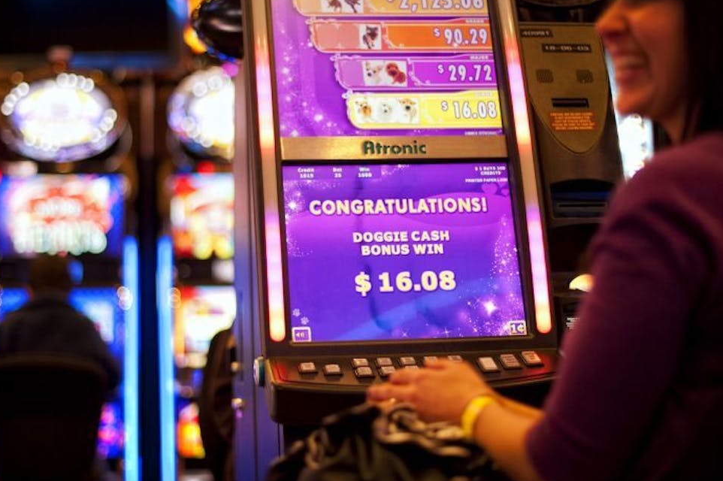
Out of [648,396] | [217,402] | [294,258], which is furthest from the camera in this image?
[217,402]

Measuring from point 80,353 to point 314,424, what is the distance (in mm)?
3411

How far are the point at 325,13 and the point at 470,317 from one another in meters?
0.71

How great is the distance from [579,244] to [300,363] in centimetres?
85

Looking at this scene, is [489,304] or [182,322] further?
[182,322]

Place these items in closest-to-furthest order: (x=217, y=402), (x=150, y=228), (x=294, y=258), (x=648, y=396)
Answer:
(x=648, y=396)
(x=294, y=258)
(x=217, y=402)
(x=150, y=228)

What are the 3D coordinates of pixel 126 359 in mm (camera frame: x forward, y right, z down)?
(6131, -1201, 609)

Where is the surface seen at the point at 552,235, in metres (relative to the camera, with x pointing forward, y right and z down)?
(2.78, 0.44, -0.01)

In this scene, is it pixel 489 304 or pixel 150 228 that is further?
pixel 150 228

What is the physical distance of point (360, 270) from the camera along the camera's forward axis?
7.78 ft

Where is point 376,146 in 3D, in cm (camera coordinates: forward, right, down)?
(244, 3, -19)

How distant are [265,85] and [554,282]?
79cm

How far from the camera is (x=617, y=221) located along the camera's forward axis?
1.25m

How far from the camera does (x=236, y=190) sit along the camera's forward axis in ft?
9.81

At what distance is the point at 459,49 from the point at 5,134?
417 centimetres

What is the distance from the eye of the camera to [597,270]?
1266mm

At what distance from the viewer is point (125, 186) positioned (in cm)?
619

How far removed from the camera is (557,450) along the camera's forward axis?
1257 millimetres

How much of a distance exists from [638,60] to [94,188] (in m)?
5.04

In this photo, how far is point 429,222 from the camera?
8.01 feet

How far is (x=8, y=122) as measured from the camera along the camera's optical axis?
20.3ft

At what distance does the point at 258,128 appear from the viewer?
2.38 metres
